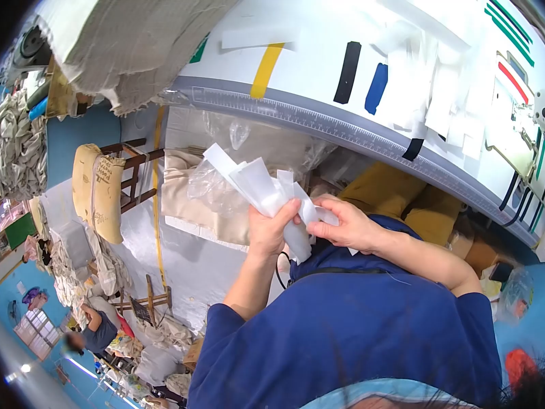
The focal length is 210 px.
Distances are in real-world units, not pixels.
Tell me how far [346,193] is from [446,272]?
274 millimetres

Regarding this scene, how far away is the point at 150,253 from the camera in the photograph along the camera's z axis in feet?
4.388

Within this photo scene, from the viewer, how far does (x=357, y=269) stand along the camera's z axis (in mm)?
307

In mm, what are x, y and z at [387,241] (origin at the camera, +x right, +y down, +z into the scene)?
(164, 52, 266)

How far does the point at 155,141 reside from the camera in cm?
105.6

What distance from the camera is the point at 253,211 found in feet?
1.017

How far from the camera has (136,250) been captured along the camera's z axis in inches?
54.09

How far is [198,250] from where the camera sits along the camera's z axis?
129.0 cm

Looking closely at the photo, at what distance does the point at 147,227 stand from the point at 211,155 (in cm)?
127.0

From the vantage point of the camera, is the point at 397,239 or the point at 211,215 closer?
the point at 397,239

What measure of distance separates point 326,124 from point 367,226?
0.150 metres

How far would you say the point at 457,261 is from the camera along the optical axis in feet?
0.757

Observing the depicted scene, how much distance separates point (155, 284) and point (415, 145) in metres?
1.900

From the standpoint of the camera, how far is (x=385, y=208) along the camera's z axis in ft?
1.341

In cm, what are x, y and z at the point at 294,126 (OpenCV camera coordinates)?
(2.8, -10.2, 26.0)

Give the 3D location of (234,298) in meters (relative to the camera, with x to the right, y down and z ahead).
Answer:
(-0.072, 0.174, 0.360)

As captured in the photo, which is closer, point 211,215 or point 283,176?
point 283,176

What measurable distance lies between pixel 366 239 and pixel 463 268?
0.194m

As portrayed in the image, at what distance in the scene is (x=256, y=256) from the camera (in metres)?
0.314

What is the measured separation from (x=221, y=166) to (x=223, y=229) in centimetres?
36.2
